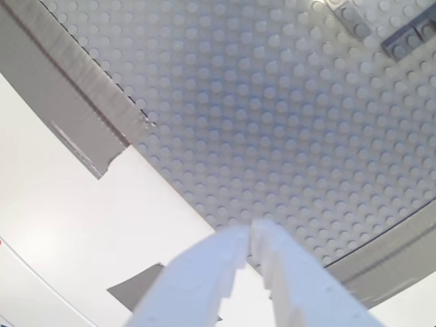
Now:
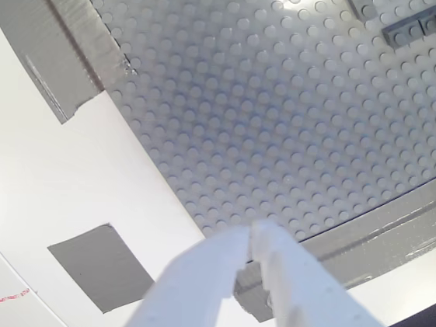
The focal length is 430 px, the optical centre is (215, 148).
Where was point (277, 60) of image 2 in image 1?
[285, 93]
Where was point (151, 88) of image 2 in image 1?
[172, 137]
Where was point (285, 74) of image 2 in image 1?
[295, 104]
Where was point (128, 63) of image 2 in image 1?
[146, 117]
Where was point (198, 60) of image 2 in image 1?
[210, 105]
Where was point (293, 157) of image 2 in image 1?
[318, 182]
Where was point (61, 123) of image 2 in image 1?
[97, 178]
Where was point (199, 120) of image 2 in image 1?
[223, 161]
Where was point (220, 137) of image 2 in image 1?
[246, 174]
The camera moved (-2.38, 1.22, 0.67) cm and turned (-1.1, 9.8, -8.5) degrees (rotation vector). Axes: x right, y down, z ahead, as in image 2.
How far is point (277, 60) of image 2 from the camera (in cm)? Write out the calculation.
Same point in image 1: (285, 93)
Lens distortion: small
Corrected for the turn = (285, 93) rotated by (1.1, -9.8, 8.5) degrees = (219, 91)
Shift in x = 219 - 277 = -58 px
Pixels from centre = 219 - 215 = 4 px
Depth = (focal length * move right - pixels from centre * move ahead) / shift = (430 * (-2.38) - 4 * 0.67) / (-58) = (-1023.4 - 2.68) / (-58) = -1026.08 / (-58) = 17.7 cm
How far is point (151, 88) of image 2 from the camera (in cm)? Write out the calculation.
Same point in image 1: (172, 137)
Lens distortion: small
Corrected for the turn = (172, 137) rotated by (1.1, -9.8, 8.5) degrees = (99, 116)
Shift in x = 99 - 151 = -52 px
Pixels from centre = 99 - 215 = -116 px
Depth = (focal length * move right - pixels from centre * move ahead) / shift = (430 * (-2.38) - (-116) * 0.67) / (-52) = (-1023.4 - (-77.72)) / (-52) = -945.68 / (-52) = 18.2 cm
